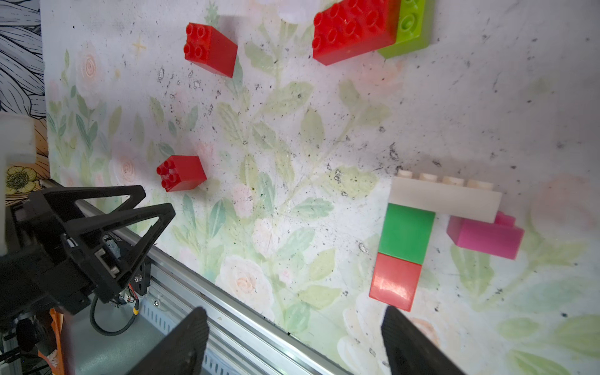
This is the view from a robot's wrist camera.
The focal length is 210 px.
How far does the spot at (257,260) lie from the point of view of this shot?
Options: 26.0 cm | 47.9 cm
26.0 cm
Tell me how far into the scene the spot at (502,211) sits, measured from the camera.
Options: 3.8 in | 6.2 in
6.2 in
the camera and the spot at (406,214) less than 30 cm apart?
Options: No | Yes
Yes
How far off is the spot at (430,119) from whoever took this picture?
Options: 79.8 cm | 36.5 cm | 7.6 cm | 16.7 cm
16.7 cm
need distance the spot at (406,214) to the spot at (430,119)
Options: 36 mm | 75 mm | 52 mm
75 mm
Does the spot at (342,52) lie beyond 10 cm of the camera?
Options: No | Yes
Yes
